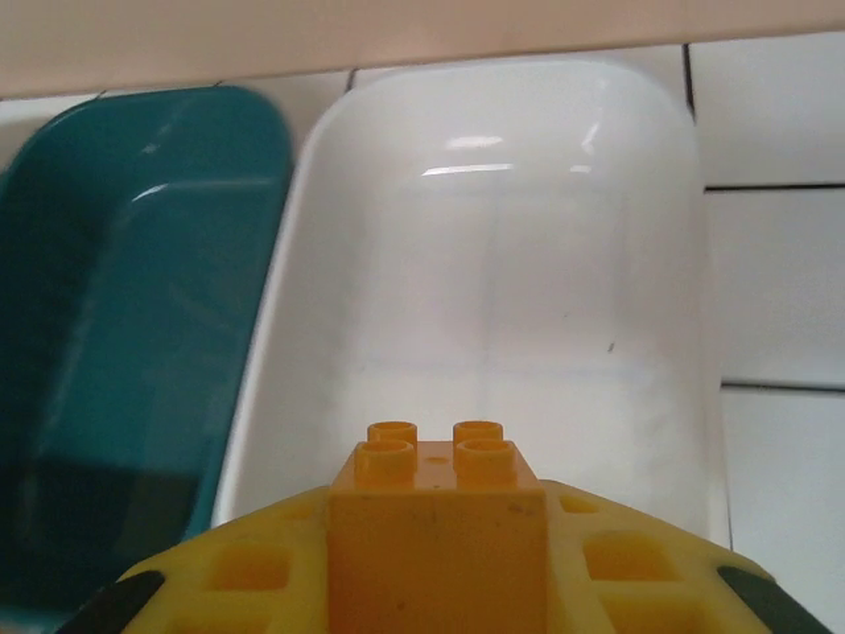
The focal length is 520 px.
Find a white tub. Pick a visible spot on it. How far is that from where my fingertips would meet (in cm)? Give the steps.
Where the fingertips would meet: at (433, 515), depth ≈ 9.3 cm
White tub: at (491, 254), depth ≈ 26.4 cm
Forward = object depth − fingertip depth = 26.4 − 9.3 = 17.1 cm
Right of the fingertips ≈ 3.3 cm
Down from the fingertips ≈ -6.9 cm
Total distance = √(forward² + right² + down²) = √(17.1² + 3.3² + (-6.9)²) = 18.7 cm
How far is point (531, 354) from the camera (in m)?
0.242
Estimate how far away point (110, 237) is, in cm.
31.6
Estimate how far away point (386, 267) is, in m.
0.273
